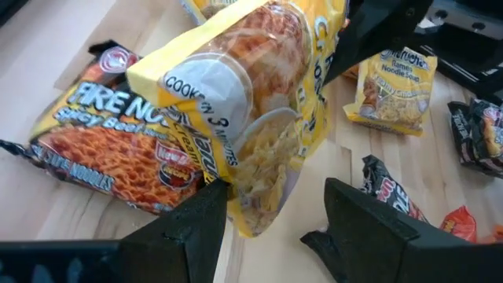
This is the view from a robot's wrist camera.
Input: In a swap of the yellow Maruchan noodle packet at pixel <233, 78> and the orange Maruchan noodle packet at pixel <104, 145>, is the yellow Maruchan noodle packet at pixel <233, 78>'s trip across the image toward the left or right?
Output: Left
Input: From the camera's perspective, is 'to the left of the orange Maruchan noodle packet at pixel <104, 145>' a wrong description of where the yellow Maruchan noodle packet at pixel <233, 78> is?
Output: Yes
Input: With depth measured from the camera, does `depth(the yellow Maruchan noodle packet at pixel <233, 78>) < depth(the orange Maruchan noodle packet at pixel <104, 145>)` hold?
Output: Yes
Input: If they were exactly equal in size, which would fill less of the frame: the yellow Maruchan noodle packet at pixel <233, 78> or the orange Maruchan noodle packet at pixel <104, 145>?
Output: The orange Maruchan noodle packet
